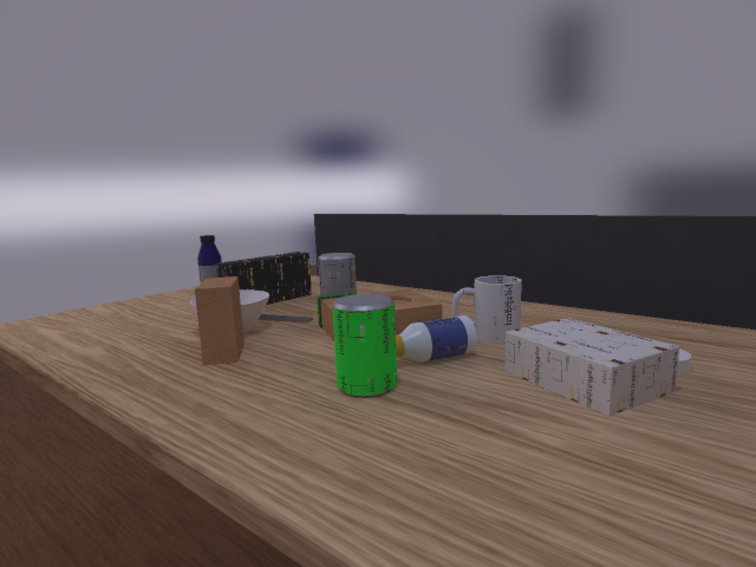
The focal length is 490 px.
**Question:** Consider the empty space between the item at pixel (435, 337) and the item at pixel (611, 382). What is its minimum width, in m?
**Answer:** 0.059

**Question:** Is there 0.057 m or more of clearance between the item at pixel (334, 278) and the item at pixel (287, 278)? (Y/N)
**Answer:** Y.

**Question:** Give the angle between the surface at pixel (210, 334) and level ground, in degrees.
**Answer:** 90

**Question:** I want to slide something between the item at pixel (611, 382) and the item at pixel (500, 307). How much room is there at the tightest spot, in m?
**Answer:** 0.081

